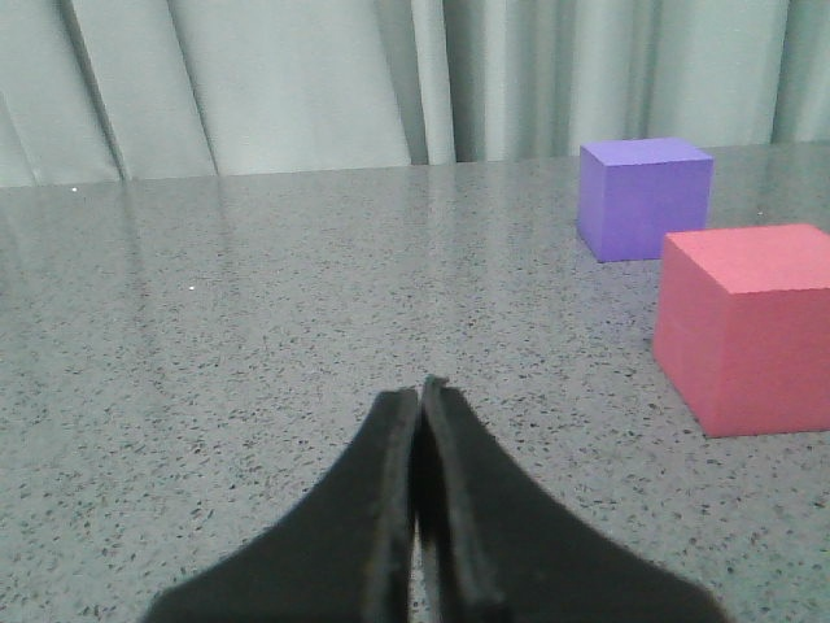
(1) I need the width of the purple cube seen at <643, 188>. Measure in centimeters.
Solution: Something like 7.7 cm.
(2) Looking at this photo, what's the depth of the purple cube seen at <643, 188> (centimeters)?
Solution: Estimated at 36.4 cm.
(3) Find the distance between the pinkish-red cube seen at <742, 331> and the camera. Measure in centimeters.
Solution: I'd estimate 21.6 cm.
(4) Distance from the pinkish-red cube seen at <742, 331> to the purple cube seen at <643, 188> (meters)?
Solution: About 0.165 m.
